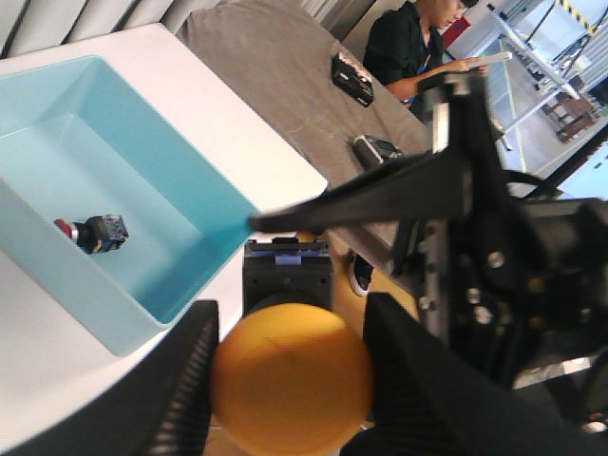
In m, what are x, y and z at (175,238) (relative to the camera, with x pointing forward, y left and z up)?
(0.655, 0.181, -0.045)

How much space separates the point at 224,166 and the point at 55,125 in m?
0.269

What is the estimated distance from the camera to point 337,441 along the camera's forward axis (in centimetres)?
9.5

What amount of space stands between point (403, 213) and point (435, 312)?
5.1 centimetres

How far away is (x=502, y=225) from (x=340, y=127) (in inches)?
41.73

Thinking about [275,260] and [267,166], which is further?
[267,166]

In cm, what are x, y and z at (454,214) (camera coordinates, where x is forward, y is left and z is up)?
(17.2, -5.5, -0.3)

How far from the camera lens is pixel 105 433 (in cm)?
6.6

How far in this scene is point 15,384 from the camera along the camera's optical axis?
0.438 m

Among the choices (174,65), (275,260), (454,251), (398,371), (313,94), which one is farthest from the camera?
(313,94)

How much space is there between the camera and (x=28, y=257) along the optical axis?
0.488 m

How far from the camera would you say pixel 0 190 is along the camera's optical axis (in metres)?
0.452

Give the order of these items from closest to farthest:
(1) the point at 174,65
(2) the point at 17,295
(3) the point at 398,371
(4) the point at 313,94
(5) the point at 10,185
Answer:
(3) the point at 398,371 < (5) the point at 10,185 < (2) the point at 17,295 < (1) the point at 174,65 < (4) the point at 313,94

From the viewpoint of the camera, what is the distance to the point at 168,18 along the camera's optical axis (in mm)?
1031

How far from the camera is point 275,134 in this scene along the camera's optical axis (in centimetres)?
98.5

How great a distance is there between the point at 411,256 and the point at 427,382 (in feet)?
0.466

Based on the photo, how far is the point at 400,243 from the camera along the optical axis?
22.5cm

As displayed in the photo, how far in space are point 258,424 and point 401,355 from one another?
32 millimetres

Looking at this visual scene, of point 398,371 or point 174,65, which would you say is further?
point 174,65

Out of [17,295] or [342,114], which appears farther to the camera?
[342,114]

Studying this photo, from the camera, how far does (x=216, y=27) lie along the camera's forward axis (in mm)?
1166

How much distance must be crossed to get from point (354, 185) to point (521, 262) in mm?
65

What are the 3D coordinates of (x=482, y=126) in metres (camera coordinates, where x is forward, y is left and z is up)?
(0.173, -0.066, 0.030)
